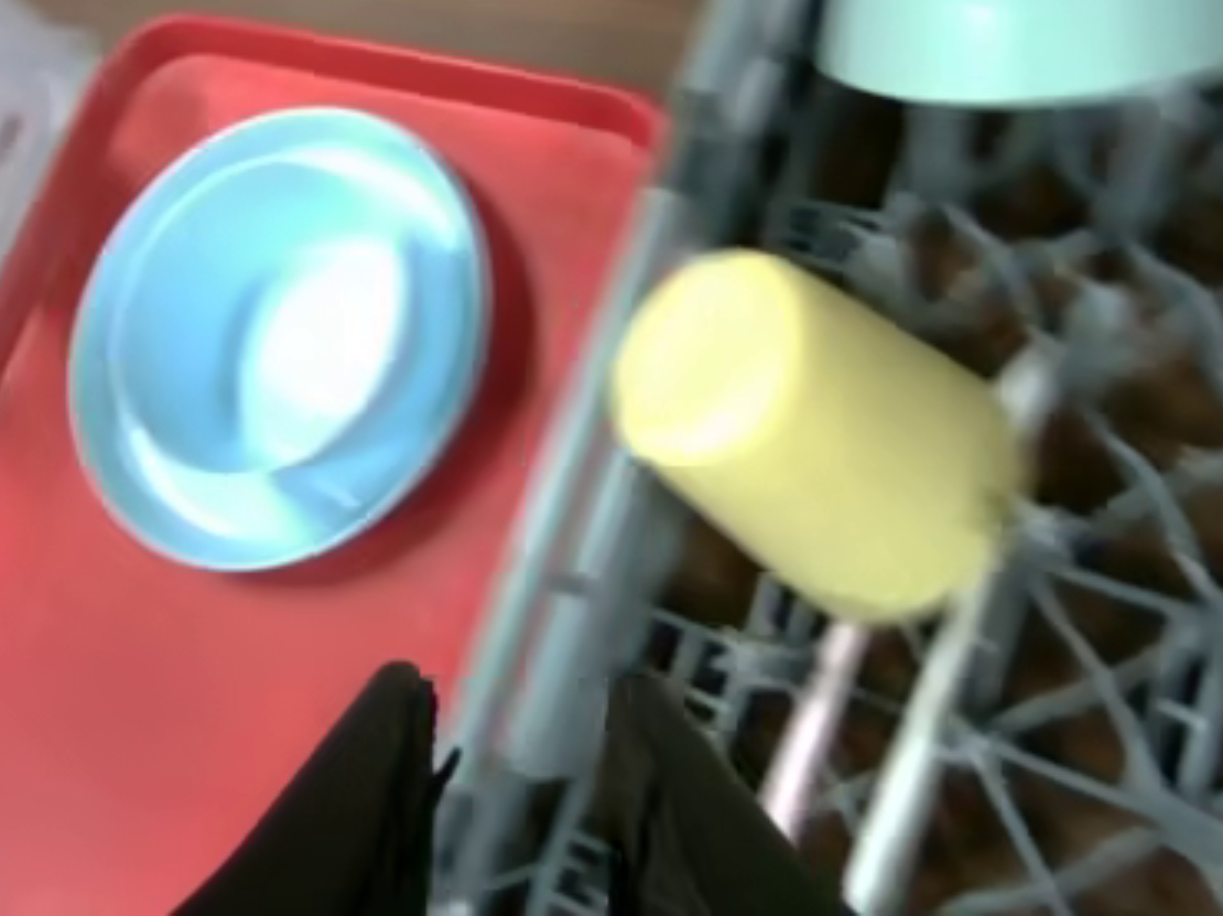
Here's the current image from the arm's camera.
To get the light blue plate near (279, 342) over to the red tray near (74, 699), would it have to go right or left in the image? Left
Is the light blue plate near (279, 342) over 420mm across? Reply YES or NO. NO
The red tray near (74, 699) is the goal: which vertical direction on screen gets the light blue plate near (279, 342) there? Down
